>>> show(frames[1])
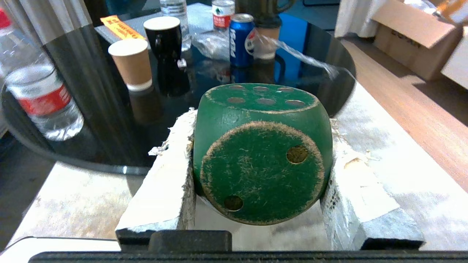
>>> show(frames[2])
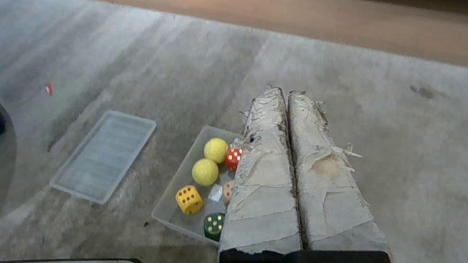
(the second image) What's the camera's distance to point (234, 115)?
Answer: 37.7 inches
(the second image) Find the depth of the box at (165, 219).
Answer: 31.1 inches
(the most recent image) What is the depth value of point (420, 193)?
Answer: 28.8 inches
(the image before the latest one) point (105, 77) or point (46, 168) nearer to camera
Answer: point (105, 77)
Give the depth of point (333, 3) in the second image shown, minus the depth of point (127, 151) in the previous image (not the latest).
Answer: 33.4 inches
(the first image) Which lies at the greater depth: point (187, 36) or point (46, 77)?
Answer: point (187, 36)
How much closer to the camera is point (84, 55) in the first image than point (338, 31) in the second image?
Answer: 17.9 inches
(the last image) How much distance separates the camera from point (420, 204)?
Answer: 28.2 inches
